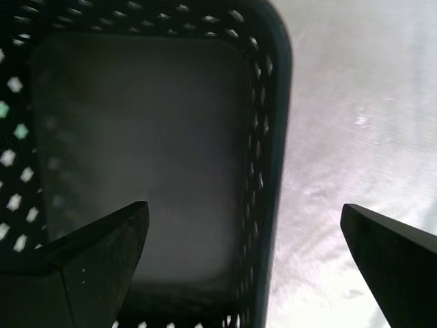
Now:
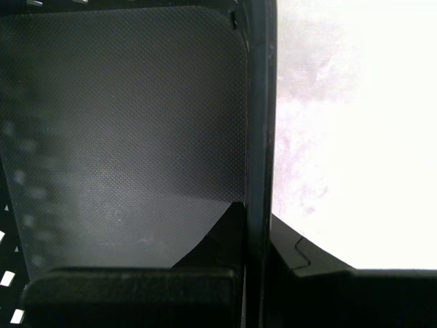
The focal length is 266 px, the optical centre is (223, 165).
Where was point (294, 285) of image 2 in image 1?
on the gripper
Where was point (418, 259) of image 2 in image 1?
[346, 268]
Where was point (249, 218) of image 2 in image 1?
on the gripper
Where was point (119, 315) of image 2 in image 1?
on the gripper
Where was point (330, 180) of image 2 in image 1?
hidden
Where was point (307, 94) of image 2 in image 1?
hidden
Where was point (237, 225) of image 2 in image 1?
on the gripper
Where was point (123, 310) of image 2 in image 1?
on the gripper
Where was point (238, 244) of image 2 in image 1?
on the gripper
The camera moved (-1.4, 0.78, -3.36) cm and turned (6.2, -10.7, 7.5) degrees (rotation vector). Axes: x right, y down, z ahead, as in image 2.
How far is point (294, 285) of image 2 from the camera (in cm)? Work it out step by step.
In image 1: it moves with the camera, so can't triangulate
Depth ≈ 5.5 cm
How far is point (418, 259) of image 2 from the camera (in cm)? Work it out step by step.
In image 1: (346, 268)
Lens distortion: small
Corrected for the turn = (346, 268) rotated by (-6.2, 10.7, -7.5) degrees = (439, 294)
Shift in y = 294 − 259 = 35 px
Pixels from centre = 294 − 165 = 129 px
Depth = (focal length × move down − pixels from centre × move ahead) ÷ shift = (266 × 0.78 − 129 × (-3.36)) ÷ 35 = (207.48 − (-433.44)) ÷ 35 = 640.92 ÷ 35 = 18.3 cm
